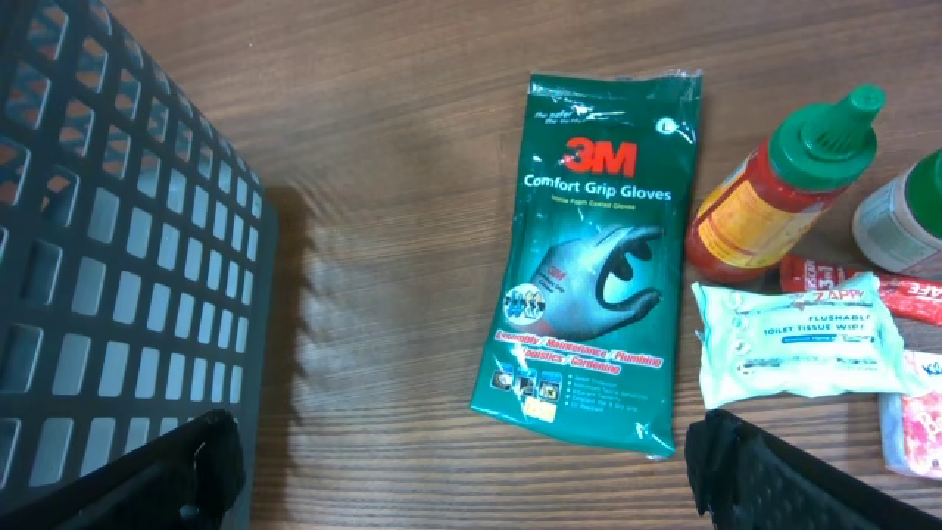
**Question:** Would the white packet near (x=810, y=345) have a smaller row number than the green ribbed lid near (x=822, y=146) in an image array where row 0 is the top?
**Answer:** no

**Question:** Should a person facing the camera turn left to look at the green ribbed lid?
**Answer:** yes

**Question:** In OpenGL-style texture coordinates with v = 0 at the bottom of the image, which has the smaller v, the white packet near (x=810, y=345) or the bottle near (x=757, y=214)?
**Answer:** the white packet

**Question:** After spinning the image half a turn, is the bottle near (x=757, y=214) on the right-hand side?
**Answer:** no

